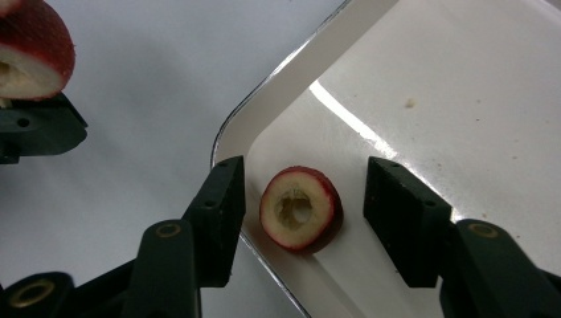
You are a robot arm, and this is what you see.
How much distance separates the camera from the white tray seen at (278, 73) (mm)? 110
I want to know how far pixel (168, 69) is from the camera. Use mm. 142
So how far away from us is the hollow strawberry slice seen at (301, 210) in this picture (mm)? 103
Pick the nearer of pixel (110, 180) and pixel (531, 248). pixel (531, 248)
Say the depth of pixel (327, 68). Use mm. 122
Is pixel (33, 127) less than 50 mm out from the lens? no
